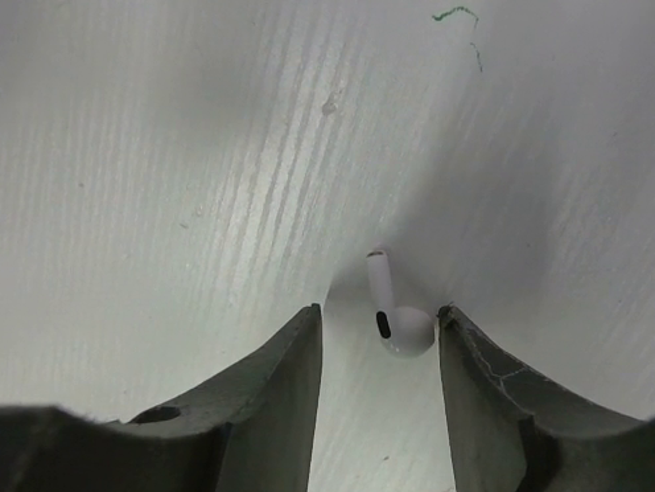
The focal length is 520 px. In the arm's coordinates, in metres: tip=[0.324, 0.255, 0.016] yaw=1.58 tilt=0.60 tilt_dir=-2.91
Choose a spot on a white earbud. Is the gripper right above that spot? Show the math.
White earbud: pixel (399, 316)
Going straight down, the gripper lands at: (381, 314)
Offset right in the image ≈ 0.005 m
Offset up in the image ≈ -0.001 m
Image right, in the arm's axes = (cos(yaw), sin(yaw)) = (cos(1.58), sin(1.58)) = (-0.009, 1.000)
Image up, in the arm's axes = (-sin(yaw), cos(yaw)) = (-1.000, -0.009)
Move = offset right × image right + offset up × image up = 0.005 × (-0.009, 1.000) + (-0.001) × (-1.000, -0.009) = (0.001, 0.005) m
New position = tip + move = (0.324, 0.255) + (0.001, 0.005) = (0.325, 0.260) m
Distance to move = √(0.001² + 0.005²) = 0.005 m
Lined up (within 0.02 m)? 0.005 < 0.02, so yes
